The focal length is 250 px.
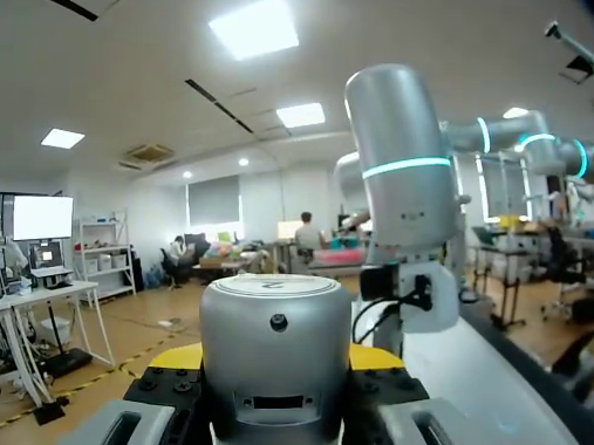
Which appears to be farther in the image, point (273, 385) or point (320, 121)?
point (320, 121)

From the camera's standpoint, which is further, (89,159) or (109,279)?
(109,279)

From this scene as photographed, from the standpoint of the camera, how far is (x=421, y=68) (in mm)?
2090

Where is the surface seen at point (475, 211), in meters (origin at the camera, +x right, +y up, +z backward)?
(3.612, 0.290, -4.094)

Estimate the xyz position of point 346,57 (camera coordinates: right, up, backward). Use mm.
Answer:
(510, 1643, -2047)

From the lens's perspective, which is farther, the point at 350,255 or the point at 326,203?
the point at 326,203

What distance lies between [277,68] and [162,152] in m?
2.76

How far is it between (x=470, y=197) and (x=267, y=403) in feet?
7.70

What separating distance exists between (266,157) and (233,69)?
267.4 centimetres

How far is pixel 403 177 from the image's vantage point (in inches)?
8.23

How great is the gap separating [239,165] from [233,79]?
2.80 m

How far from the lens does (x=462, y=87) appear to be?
2.27 m

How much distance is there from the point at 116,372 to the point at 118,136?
312.3cm

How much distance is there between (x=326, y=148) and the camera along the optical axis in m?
4.52

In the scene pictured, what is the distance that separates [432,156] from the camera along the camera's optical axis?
20.2cm

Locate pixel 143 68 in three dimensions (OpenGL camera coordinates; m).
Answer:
(-1.392, 1.487, -1.665)

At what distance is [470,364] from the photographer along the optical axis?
297 millimetres

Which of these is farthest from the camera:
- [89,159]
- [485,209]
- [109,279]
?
[485,209]

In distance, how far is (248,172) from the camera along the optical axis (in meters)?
5.18

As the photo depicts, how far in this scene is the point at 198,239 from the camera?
5.00 m

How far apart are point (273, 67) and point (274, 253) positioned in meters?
3.46

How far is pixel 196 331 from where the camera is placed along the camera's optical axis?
7.595ft

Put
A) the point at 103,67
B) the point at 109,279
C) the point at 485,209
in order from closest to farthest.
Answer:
the point at 103,67 → the point at 109,279 → the point at 485,209
